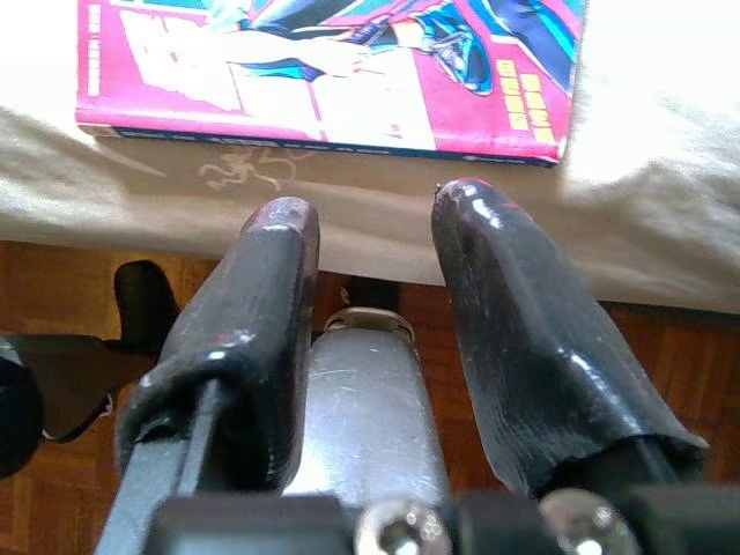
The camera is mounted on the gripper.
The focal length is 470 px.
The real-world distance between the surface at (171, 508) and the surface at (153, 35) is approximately 21cm.
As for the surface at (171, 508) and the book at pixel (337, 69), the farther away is the book at pixel (337, 69).
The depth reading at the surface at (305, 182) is 21cm.
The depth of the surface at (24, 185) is 23cm.
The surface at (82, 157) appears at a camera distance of 22cm.
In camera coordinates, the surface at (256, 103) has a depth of 20cm.
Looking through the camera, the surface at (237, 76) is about 20cm away.
